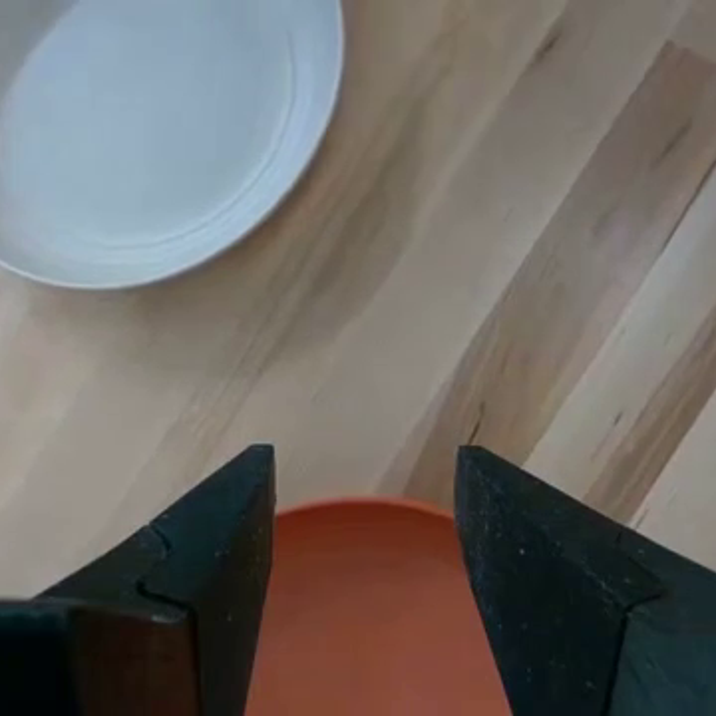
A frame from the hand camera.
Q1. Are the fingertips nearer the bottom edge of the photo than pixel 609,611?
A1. no

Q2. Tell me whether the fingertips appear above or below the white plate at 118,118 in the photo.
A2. below

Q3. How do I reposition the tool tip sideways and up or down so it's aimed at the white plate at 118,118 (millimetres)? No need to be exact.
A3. left 104 millimetres, then up 61 millimetres

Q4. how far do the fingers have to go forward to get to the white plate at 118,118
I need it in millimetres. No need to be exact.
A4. 227 millimetres

